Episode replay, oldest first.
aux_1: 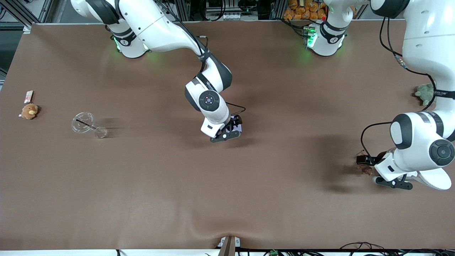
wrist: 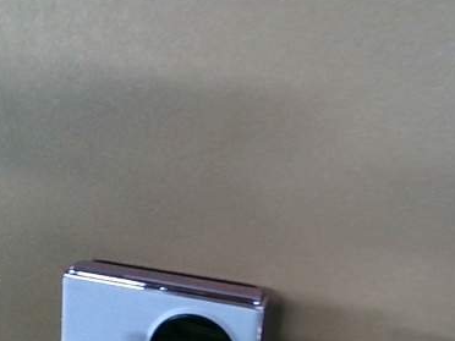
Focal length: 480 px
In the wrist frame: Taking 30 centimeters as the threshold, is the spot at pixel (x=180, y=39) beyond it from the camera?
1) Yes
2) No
2
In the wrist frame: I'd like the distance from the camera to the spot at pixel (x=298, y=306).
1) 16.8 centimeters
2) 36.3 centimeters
1
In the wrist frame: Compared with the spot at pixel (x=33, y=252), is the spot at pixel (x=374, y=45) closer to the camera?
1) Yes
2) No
1
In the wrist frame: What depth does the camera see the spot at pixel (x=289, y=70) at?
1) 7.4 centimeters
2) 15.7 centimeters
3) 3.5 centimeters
2
